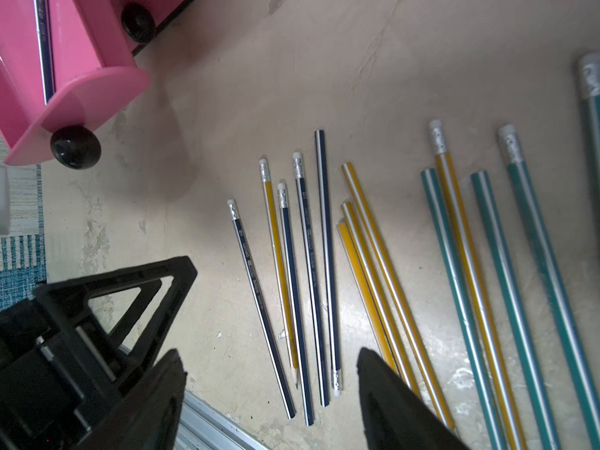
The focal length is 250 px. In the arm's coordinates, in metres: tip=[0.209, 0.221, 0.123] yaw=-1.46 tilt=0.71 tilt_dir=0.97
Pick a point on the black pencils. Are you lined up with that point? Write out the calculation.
Black pencils: pixel (311, 273)
Where the gripper would land if lowered vertically: (353, 293)
Offset right in the picture ≈ -0.031 m
Offset up in the picture ≈ 0.011 m
Picture right, in the arm's axes = (cos(yaw), sin(yaw)) = (cos(-1.46), sin(-1.46)) = (0.111, -0.994)
Picture up, in the arm's axes = (-sin(yaw), cos(yaw)) = (0.994, 0.111)
Move = offset right · picture right + offset up · picture up = -0.031 · (0.111, -0.994) + 0.011 · (0.994, 0.111) = (0.007, 0.032) m
Goal = tip + move = (0.209, 0.221) + (0.007, 0.032) = (0.216, 0.253) m
Length of the move = √(0.007² + 0.032²) = 0.033 m
Lined up (within 0.02 m)? 0.033 ≥ 0.02, so no
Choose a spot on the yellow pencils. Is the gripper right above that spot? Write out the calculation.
Yellow pencils: pixel (370, 265)
Where the gripper would land if lowered vertically: (353, 293)
Offset right in the picture ≈ 0.012 m
Offset up in the picture ≈ 0.022 m
Picture right, in the arm's axes = (cos(yaw), sin(yaw)) = (cos(-1.46), sin(-1.46)) = (0.111, -0.994)
Picture up, in the arm's axes = (-sin(yaw), cos(yaw)) = (0.994, 0.111)
Move = offset right · picture right + offset up · picture up = 0.012 · (0.111, -0.994) + 0.022 · (0.994, 0.111) = (0.023, -0.009) m
Goal = tip + move = (0.209, 0.221) + (0.023, -0.009) = (0.232, 0.212) m
Length of the move = √(0.023² + (-0.009)²) = 0.025 m
Lined up (within 0.02 m)? 0.025 ≥ 0.02, so no
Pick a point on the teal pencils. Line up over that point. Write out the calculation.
Teal pencils: pixel (502, 272)
Where the gripper would land if lowered vertically: (353, 293)
Offset right in the picture ≈ 0.081 m
Offset up in the picture ≈ 0.025 m
Picture right, in the arm's axes = (cos(yaw), sin(yaw)) = (cos(-1.46), sin(-1.46)) = (0.111, -0.994)
Picture up, in the arm's axes = (-sin(yaw), cos(yaw)) = (0.994, 0.111)
Move = offset right · picture right + offset up · picture up = 0.081 · (0.111, -0.994) + 0.025 · (0.994, 0.111) = (0.034, -0.078) m
Goal = tip + move = (0.209, 0.221) + (0.034, -0.078) = (0.243, 0.143) m
Length of the move = √(0.034² + (-0.078)²) = 0.085 m
Lined up already (within 0.02 m)? 0.085 ≥ 0.02, so no
